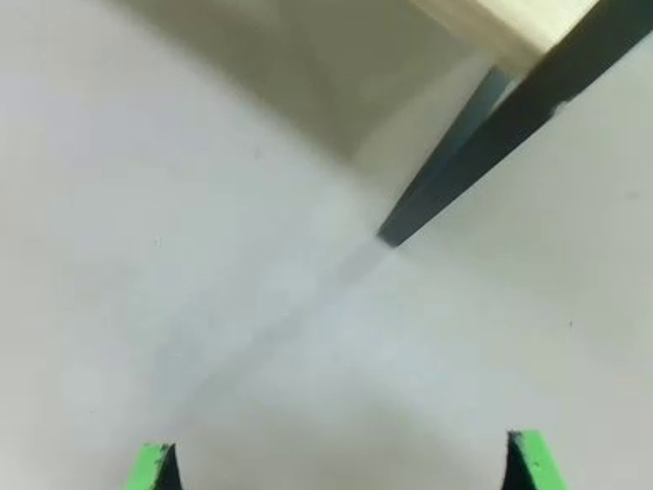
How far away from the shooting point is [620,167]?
0.302 meters

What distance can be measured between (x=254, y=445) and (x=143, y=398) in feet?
0.169

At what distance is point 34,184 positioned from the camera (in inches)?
10.05

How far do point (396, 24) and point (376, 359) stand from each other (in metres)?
0.168

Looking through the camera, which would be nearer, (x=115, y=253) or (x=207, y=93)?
(x=115, y=253)

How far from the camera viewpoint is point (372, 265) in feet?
0.887

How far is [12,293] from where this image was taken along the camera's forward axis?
244mm

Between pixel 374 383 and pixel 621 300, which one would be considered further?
pixel 621 300

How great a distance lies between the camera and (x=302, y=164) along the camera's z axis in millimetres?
275

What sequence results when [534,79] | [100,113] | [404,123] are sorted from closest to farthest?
[534,79] → [100,113] → [404,123]

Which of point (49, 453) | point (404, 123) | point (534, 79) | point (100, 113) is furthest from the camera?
point (404, 123)

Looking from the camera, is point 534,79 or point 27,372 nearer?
point 534,79

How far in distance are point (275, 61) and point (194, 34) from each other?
1.67 inches

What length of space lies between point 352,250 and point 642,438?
7.06 inches

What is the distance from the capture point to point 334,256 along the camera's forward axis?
0.268 m

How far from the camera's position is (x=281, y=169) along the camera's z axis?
0.896 feet

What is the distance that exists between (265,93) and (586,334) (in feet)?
0.638

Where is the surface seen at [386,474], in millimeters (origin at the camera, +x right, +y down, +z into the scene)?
(27, 100, 252)

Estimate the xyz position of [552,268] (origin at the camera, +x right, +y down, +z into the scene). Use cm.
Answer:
(11.1, 1.1, 28.3)

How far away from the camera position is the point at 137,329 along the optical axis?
0.250 metres

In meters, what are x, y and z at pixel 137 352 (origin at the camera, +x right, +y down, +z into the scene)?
(-0.081, 0.045, 0.248)

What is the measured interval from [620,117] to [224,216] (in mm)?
222

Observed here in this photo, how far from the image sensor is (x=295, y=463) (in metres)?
0.248
